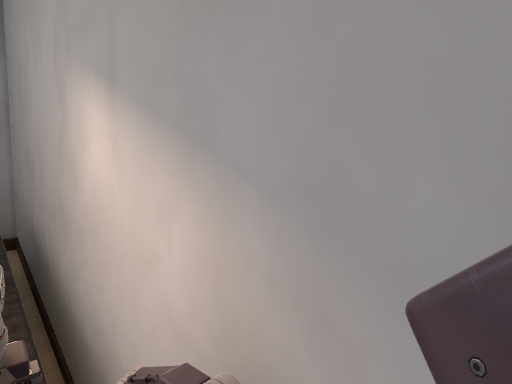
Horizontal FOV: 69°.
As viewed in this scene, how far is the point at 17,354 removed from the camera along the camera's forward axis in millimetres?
530

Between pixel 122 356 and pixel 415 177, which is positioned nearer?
pixel 415 177

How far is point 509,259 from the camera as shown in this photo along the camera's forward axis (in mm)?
67

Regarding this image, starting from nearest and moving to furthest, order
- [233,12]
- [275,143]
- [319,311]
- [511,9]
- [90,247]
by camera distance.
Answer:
1. [511,9]
2. [319,311]
3. [275,143]
4. [233,12]
5. [90,247]

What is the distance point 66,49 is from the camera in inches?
57.94

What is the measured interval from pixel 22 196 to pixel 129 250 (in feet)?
7.089

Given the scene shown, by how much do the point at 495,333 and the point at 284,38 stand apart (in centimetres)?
53.7

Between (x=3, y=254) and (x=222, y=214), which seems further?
(x=3, y=254)

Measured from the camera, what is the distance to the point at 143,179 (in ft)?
3.243

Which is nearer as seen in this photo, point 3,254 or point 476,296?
point 476,296

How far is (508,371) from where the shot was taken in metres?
0.067

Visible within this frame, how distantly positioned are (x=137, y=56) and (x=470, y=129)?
2.736ft

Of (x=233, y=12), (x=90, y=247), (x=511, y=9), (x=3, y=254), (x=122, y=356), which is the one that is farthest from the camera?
(x=3, y=254)

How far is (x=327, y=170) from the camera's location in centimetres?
50.2

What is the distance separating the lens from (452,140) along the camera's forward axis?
37.4cm

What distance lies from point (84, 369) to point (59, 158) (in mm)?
984

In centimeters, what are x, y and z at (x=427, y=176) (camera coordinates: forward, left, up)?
(39.7, -18.4, 1.7)

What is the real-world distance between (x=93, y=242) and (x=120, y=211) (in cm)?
35.4

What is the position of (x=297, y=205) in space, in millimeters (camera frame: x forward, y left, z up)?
(551, -62, -20)

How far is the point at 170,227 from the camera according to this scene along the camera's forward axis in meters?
0.887

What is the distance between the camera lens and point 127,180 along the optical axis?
1080 millimetres

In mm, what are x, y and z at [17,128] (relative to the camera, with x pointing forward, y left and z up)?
(2679, 1730, 461)

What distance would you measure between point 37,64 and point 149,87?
4.632 feet
